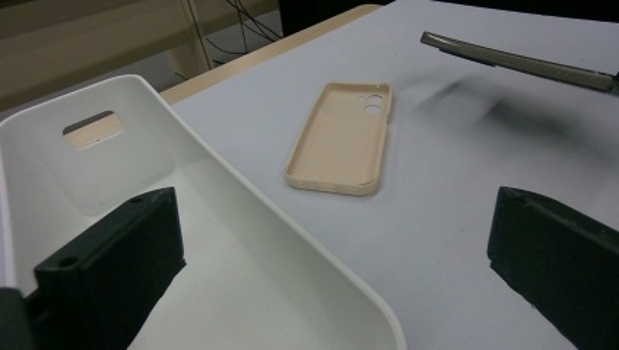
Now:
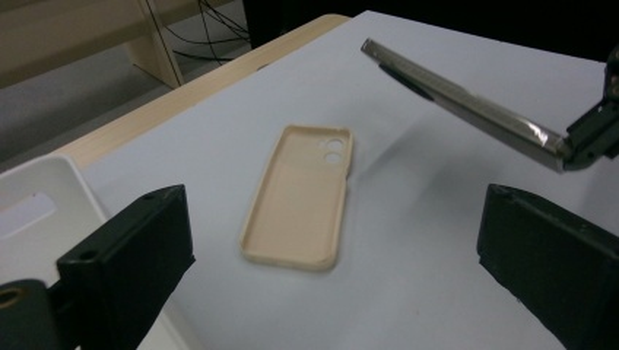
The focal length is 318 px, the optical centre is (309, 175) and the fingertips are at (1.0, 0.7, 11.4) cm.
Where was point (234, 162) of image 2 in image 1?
[276, 114]
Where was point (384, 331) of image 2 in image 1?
[428, 245]
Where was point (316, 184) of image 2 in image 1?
[356, 129]
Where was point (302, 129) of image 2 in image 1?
[343, 86]
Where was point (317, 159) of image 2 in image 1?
[357, 110]
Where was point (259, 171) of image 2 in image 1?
[301, 120]
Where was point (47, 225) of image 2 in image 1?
[115, 144]
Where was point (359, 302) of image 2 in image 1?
[402, 221]
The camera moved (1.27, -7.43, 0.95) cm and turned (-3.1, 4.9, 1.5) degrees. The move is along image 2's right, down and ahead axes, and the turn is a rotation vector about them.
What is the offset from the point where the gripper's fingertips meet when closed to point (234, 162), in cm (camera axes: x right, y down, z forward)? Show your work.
Match in image 1: (276, 114)
Lens distortion: small
With the camera's turn undone = (276, 114) rotated by (3.1, -4.9, -1.5) degrees = (246, 96)
Parallax in y = 96 - 162 = -66 px
Pixels from centre = 96 - 175 = -79 px
Depth = (focal length × move down - pixels from centre × move ahead) / parallax = (318 × (-7.43) - (-79) × 0.95) / (-66) = (-2362.74 - (-75.05)) / (-66) = -2287.69 / (-66) = 34.7 cm
Right of the camera = (x - centre x) × depth / focal length = (234 - 309) × 34.7 / 318 = -8.2 cm
Down from the camera = (y - centre y) × depth / focal length = (162 - 175) × 34.7 / 318 = -1.4 cm
Offset = (right, down, depth) - fingertips = (-8.2, -1.4, 34.7) - (1.0, 0.7, 11.4) = (-9.2, -2.1, 23.3) cm
Between the fingers? no
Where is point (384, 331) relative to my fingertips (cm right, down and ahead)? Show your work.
Match in image 1: (428, 245)
Lens distortion: small
With the camera's turn undone = (428, 245) rotated by (3.1, -4.9, -1.5) degrees = (398, 223)
Parallax in y = 223 - 331 = -108 px
Pixels from centre = 223 - 175 = 48 px
Depth = (focal length × move down - pixels from centre × move ahead) / parallax = (318 × (-7.43) - 48 × 0.95) / (-108) = (-2362.74 - 45.6) / (-108) = -2408.34 / (-108) = 22.3 cm
Right of the camera ≈ 5.3 cm
Down from the camera ≈ 11.1 cm
Offset = (right, down, depth) - fingertips = (5.3, 11.1, 22.3) - (1.0, 0.7, 11.4) = (4.3, 10.4, 10.9) cm
Between the fingers? no
